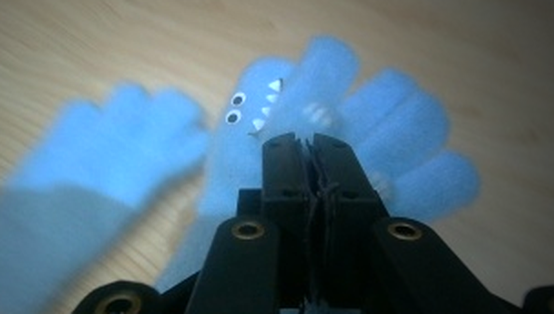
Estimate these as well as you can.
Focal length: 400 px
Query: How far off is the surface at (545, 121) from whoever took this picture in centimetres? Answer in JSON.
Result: {"estimate_cm": 22.7}
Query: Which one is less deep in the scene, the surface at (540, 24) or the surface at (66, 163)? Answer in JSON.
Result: {"estimate": "surface at (66, 163)"}
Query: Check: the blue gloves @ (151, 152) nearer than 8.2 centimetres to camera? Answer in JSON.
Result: {"estimate": false}
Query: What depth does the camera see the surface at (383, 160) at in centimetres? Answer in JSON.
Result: {"estimate_cm": 12.3}
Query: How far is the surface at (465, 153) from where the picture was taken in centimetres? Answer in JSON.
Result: {"estimate_cm": 21.2}
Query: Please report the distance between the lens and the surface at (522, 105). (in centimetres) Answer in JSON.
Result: {"estimate_cm": 23.2}
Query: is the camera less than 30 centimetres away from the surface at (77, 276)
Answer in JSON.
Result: {"estimate": true}
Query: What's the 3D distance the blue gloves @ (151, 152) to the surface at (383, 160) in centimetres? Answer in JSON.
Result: {"estimate_cm": 11.5}
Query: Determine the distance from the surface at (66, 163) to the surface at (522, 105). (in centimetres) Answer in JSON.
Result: {"estimate_cm": 24.9}
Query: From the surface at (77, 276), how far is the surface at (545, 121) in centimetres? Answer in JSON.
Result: {"estimate_cm": 25.4}
